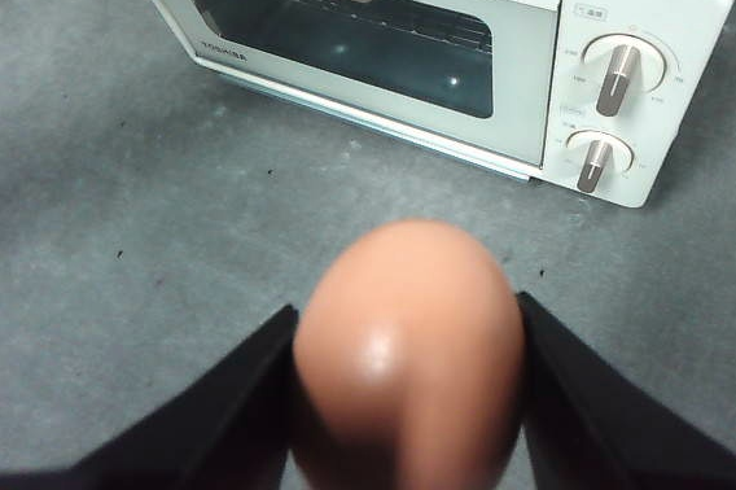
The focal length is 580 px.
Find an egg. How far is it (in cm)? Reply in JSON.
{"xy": [408, 346], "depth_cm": 9.0}
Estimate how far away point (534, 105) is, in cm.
32.5
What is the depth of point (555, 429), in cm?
8.8
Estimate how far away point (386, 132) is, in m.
0.424
